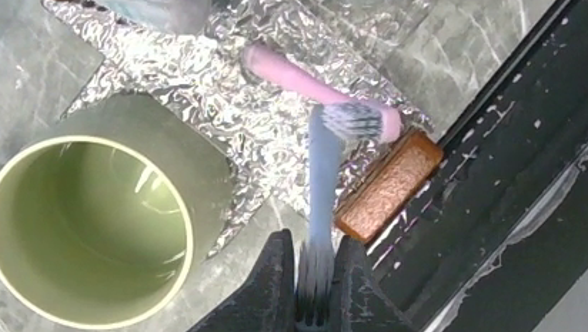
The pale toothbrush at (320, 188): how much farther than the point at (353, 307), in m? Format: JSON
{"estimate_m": 0.040}
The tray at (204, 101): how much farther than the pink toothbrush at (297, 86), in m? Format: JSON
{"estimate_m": 0.038}
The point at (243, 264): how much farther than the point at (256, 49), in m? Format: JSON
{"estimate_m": 0.097}
